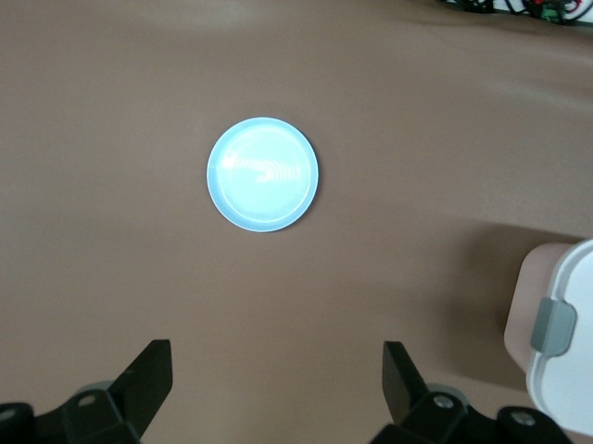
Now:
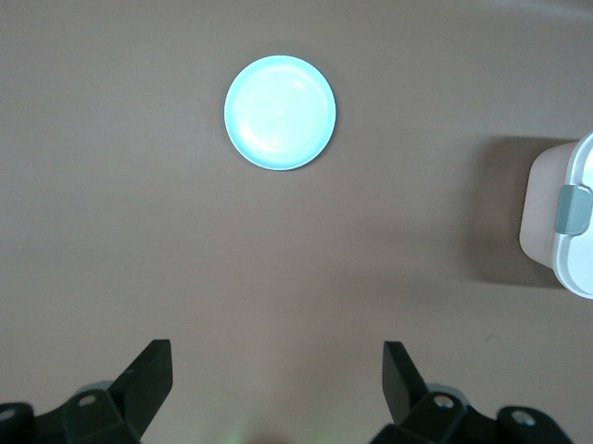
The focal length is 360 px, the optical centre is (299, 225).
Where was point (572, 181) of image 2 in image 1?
[553, 295]
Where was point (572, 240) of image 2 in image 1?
[548, 361]
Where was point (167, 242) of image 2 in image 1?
[140, 287]
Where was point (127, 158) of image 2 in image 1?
[112, 200]
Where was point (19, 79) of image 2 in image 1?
[25, 114]
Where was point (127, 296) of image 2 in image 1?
[96, 334]
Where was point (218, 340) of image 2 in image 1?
[178, 392]
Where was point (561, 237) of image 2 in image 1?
[537, 355]
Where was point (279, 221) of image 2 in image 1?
[251, 281]
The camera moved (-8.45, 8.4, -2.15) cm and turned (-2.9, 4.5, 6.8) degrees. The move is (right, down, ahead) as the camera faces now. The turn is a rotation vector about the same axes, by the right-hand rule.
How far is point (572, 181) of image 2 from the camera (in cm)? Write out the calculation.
Match in image 1: (553, 295)
Lens distortion: small
Corrected for the turn = (553, 295) rotated by (2.9, -4.5, -6.8) degrees = (516, 246)
Shift in y = 246 - 181 = 65 px
Pixels from centre = 246 - 225 = 21 px
Depth = (focal length * move down - pixels from centre * move ahead) / shift = (360 * 8.4 - 21 * (-2.15)) / 65 = (3024 - (-45.15)) / 65 = 3069.15 / 65 = 47.2 cm
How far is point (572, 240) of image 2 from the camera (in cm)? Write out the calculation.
Match in image 1: (548, 361)
Lens distortion: small
Corrected for the turn = (548, 361) rotated by (2.9, -4.5, -6.8) degrees = (517, 308)
Shift in y = 308 - 240 = 68 px
Pixels from centre = 308 - 225 = 83 px
Depth = (focal length * move down - pixels from centre * move ahead) / shift = (360 * 8.4 - 83 * (-2.15)) / 68 = (3024 - (-178.45)) / 68 = 3202.45 / 68 = 47.1 cm
